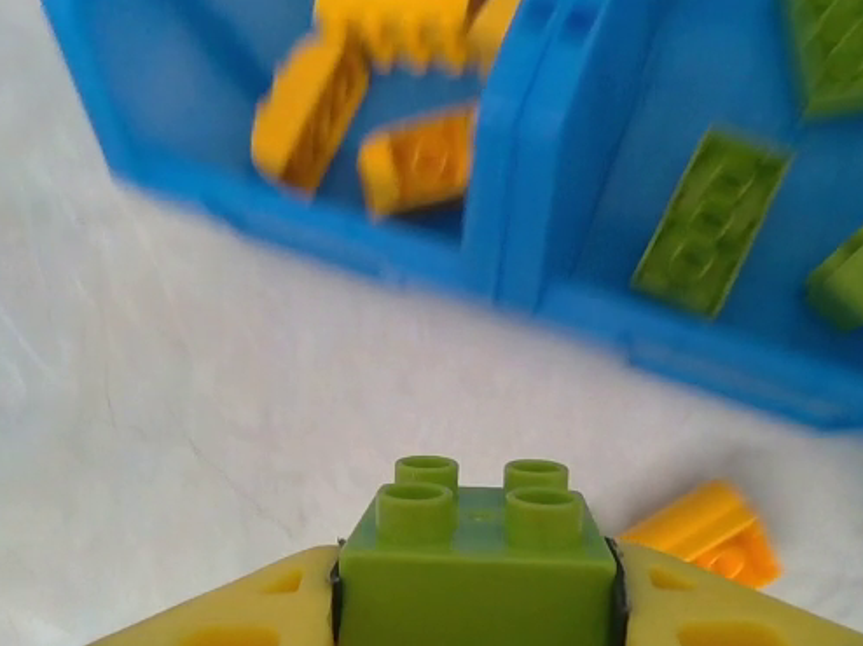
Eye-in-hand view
- Sanity check: how long is the green brick at (708, 229) really? Tell me briefly.
- The real-world length of the green brick at (708, 229) comes to approximately 65 millimeters.
- Let me know the depth of the orange-yellow brick at (304, 117). Tell me briefly.
- The depth of the orange-yellow brick at (304, 117) is 264 millimeters.
- how wide the green brick at (708, 229) is? Tell me briefly.
- The estimated width of the green brick at (708, 229) is 31 millimeters.
- Depth of the green brick at (708, 229) from the viewer? Tell me briefly.
- Along the camera's viewing axis, the green brick at (708, 229) is 242 millimeters out.
